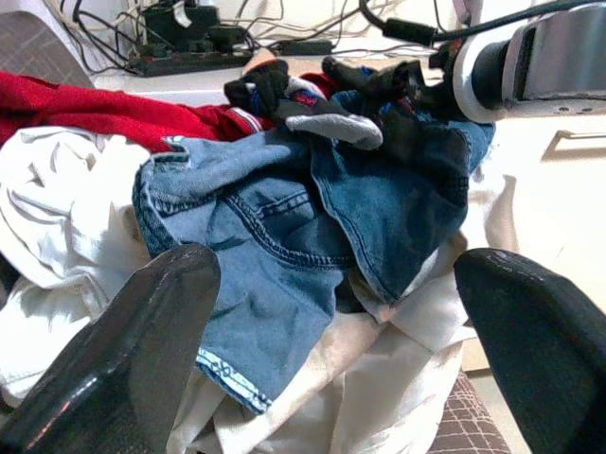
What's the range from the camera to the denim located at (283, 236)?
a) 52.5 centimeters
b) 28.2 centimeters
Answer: b
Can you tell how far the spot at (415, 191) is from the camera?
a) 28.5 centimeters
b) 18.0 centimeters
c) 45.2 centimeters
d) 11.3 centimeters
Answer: a
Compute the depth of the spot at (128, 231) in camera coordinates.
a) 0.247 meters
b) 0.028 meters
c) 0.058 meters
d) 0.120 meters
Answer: a
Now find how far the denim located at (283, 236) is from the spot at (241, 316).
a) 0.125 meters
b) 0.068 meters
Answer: b
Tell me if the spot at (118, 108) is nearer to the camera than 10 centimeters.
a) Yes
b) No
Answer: b
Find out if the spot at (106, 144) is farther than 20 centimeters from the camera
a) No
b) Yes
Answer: b
